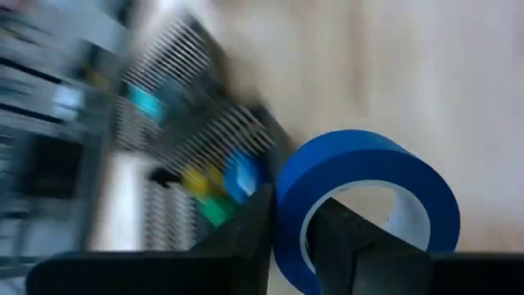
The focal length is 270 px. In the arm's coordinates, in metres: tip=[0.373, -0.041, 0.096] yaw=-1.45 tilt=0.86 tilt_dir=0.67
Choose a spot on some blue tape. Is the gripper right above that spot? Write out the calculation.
Blue tape: at (364, 204)
Where the gripper would land: (352, 218)
Gap right in the image ~ 0.010 m
Gap up in the image ~ 0.009 m
Image right, in the arm's axes = (cos(yaw), sin(yaw)) = (cos(-1.45), sin(-1.45)) = (0.121, -0.993)
Image up, in the arm's axes = (-sin(yaw), cos(yaw)) = (0.993, 0.121)
Move = gap right * image right + gap up * image up = 0.010 * (0.121, -0.993) + 0.009 * (0.993, 0.121) = (0.010, -0.009) m
Target = tip + move = (0.373, -0.041) + (0.010, -0.009) = (0.383, -0.050) m
Distance to move = sqrt(0.010**2 + (-0.009)**2) = 0.013 m
Lined up (within 0.02 m)? 0.013 < 0.02, so yes
